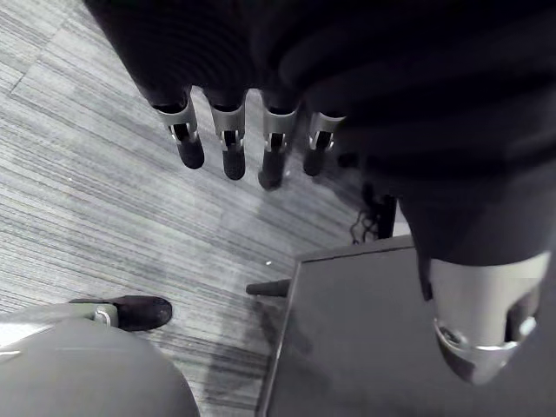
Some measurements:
**Question:** what's the real distance point (477, 305) to point (429, 340)
Use centimetres. Number only.
**Answer:** 21.1

**Question:** Can you tell how far point (453, 354) is from the camera? Use centimetres. Number only.
**Answer:** 7.9

**Question:** Please report how much more distance separates the camera from point (354, 365) than from point (477, 305). Use centimetres. Number only.
**Answer:** 23.1

**Question:** Need to know the nearer one: point (429, 340) or point (153, 215).
**Answer:** point (429, 340)

**Question:** Please tell me the depth of point (53, 367) as seen from the camera. Use centimetres. Number only.
**Answer:** 12.7

